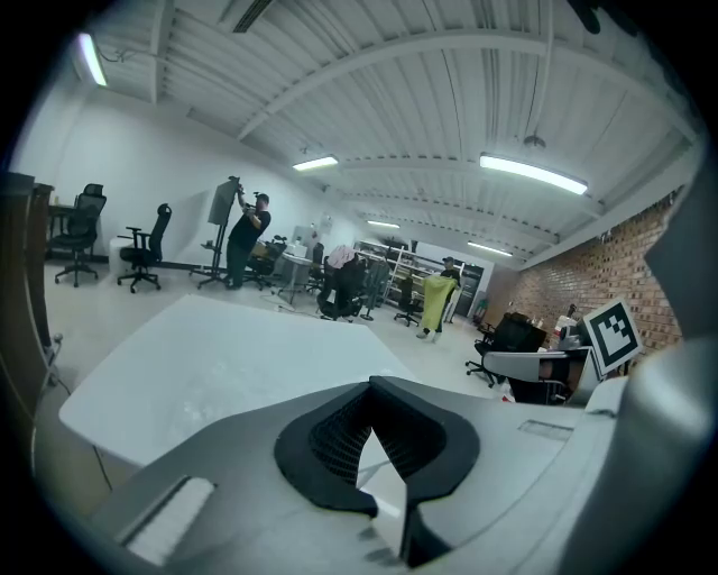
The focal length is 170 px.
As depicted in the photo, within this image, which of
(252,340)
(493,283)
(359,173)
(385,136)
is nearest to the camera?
(252,340)

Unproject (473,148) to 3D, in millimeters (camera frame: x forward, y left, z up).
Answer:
(1498, -1377, 1739)

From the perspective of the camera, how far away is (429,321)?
2882mm

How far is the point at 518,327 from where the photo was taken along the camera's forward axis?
196.7 cm

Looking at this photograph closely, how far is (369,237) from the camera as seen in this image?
539.0 cm

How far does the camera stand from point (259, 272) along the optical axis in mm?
2866

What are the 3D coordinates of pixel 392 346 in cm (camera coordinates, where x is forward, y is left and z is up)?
(239.1, -43.7, -83.5)

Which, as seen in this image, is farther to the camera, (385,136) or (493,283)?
(493,283)

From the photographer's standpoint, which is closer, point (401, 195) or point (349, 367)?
point (349, 367)

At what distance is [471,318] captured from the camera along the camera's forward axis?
172.97 inches

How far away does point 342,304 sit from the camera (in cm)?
193.8

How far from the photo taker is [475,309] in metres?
4.343

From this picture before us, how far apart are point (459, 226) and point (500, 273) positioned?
1.804 metres

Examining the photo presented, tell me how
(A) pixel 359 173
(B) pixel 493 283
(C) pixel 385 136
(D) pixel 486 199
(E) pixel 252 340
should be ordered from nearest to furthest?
1. (E) pixel 252 340
2. (C) pixel 385 136
3. (D) pixel 486 199
4. (A) pixel 359 173
5. (B) pixel 493 283

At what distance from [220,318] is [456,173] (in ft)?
9.227

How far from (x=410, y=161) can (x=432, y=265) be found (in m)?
3.034

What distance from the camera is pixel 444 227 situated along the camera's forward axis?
174.01 inches

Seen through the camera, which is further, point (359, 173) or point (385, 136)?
point (359, 173)

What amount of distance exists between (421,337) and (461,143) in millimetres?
3200

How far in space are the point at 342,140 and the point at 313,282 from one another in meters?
3.016

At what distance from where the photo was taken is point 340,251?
5.769 ft

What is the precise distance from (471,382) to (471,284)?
3.341 meters

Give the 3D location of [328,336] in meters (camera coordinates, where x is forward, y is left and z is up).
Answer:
(0.610, 0.126, -0.174)
